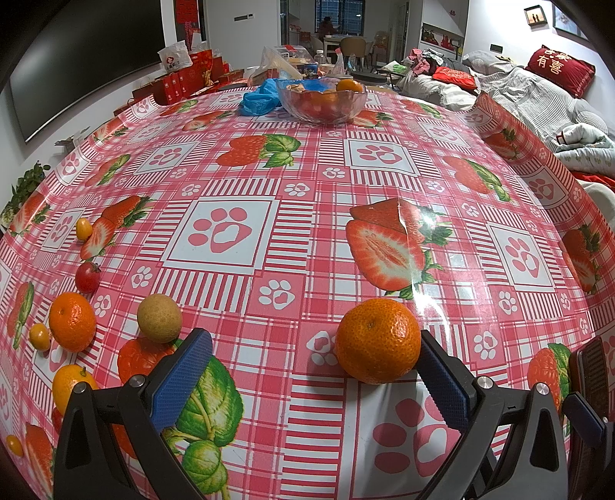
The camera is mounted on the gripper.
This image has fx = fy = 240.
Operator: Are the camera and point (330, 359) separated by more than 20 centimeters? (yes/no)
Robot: no
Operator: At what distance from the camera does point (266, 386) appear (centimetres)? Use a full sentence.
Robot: In this image, the depth of point (266, 386) is roughly 8.6 centimeters.
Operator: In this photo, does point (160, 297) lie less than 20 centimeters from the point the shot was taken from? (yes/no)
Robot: yes
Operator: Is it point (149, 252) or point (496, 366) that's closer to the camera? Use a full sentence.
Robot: Between point (149, 252) and point (496, 366), the one closer to the camera is point (496, 366).
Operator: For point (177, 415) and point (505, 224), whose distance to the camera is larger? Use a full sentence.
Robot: Of point (177, 415) and point (505, 224), the one sitting further away is point (505, 224).
